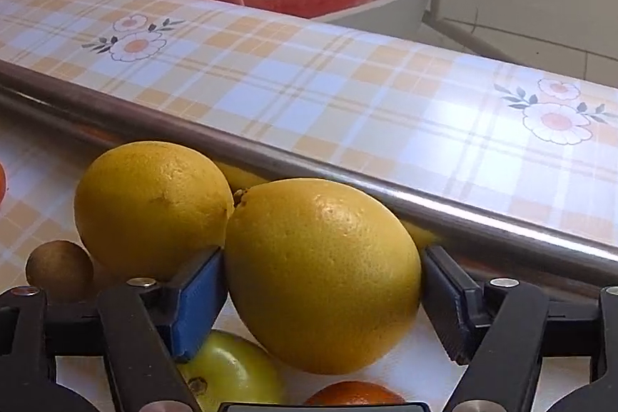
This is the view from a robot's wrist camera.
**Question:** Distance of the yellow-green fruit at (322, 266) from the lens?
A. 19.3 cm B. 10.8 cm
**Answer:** B

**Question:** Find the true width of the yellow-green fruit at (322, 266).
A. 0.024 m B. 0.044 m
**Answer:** B

